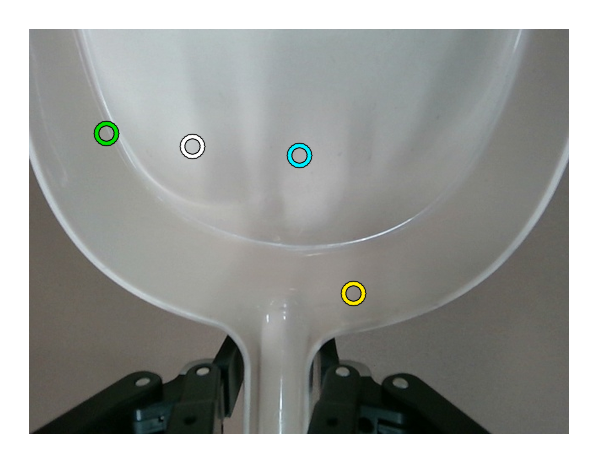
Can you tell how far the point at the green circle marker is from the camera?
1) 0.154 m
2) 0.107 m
1
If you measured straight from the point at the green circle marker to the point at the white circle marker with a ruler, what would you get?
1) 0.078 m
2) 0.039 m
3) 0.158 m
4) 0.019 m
2
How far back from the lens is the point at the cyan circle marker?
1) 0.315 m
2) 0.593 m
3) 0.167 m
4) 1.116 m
3
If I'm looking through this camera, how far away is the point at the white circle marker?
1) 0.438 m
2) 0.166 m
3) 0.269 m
2
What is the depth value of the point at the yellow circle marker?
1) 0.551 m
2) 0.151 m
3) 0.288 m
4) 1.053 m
2
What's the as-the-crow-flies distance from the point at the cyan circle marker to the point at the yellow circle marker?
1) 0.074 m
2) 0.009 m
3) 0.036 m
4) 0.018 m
1
